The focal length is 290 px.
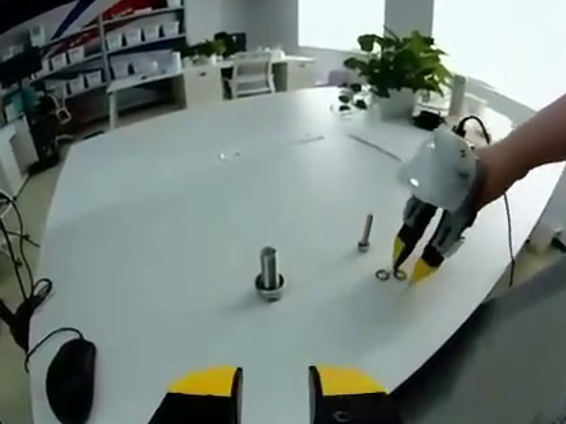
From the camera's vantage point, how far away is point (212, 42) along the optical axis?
9.949 feet

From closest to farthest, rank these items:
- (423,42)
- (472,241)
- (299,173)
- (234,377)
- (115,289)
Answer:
1. (234,377)
2. (115,289)
3. (472,241)
4. (299,173)
5. (423,42)

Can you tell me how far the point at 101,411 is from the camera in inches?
7.98

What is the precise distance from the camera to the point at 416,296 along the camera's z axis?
1.122 feet

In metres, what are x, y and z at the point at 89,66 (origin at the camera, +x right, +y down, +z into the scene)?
(-3.440, -2.767, 3.829)

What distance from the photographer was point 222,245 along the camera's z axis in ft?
1.40

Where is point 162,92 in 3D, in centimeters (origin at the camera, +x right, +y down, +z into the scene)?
(-214.7, -223.0, 456.4)

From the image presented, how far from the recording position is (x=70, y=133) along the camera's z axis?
3775 mm

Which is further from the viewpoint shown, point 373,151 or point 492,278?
point 373,151

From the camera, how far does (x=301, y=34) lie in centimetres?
416.9

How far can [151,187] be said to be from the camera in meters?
0.58

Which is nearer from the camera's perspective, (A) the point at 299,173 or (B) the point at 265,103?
(A) the point at 299,173

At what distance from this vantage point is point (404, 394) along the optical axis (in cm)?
23.7

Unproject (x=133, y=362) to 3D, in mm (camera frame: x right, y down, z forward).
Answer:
(-171, 168, 259)

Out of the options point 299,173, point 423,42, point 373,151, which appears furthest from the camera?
point 423,42

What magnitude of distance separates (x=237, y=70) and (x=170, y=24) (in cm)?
281.4

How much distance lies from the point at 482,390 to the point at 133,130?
46.79 inches

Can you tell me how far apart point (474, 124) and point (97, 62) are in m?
5.59

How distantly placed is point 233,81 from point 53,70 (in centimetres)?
373.5

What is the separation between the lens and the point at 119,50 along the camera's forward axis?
4005 millimetres

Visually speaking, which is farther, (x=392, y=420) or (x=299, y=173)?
(x=299, y=173)

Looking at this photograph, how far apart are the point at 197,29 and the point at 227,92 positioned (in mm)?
2756

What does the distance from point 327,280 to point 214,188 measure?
308mm
